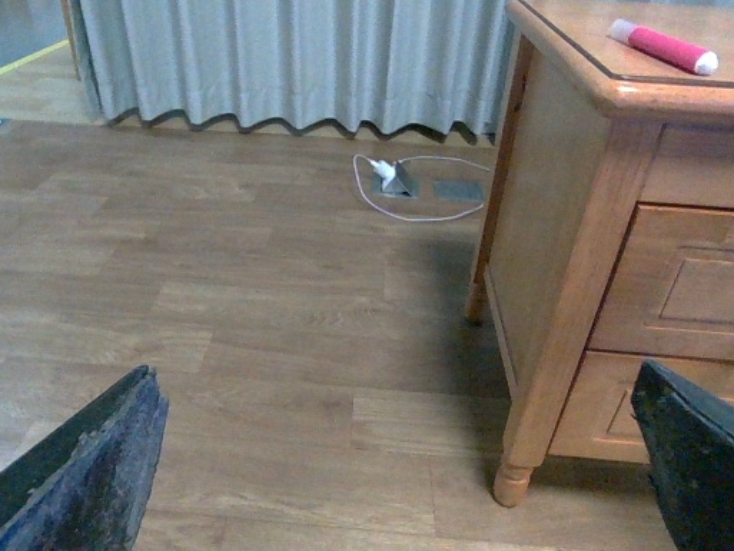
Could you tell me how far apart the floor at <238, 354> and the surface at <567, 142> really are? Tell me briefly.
approx 60.6cm
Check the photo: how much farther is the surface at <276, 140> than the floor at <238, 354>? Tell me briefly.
Depth difference is 80.2cm.
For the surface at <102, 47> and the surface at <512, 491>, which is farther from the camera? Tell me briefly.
The surface at <102, 47>, by depth.
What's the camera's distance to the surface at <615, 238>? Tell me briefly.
Estimated at 47.1cm.
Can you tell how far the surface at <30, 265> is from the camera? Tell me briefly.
Roughly 108.0cm from the viewpoint.
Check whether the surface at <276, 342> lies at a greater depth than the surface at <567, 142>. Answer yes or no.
yes
